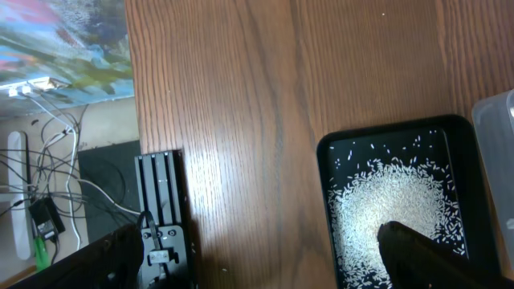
- the black tray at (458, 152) horizontal side vs hand: Right
- end effector to the black tray axial: 22.1cm
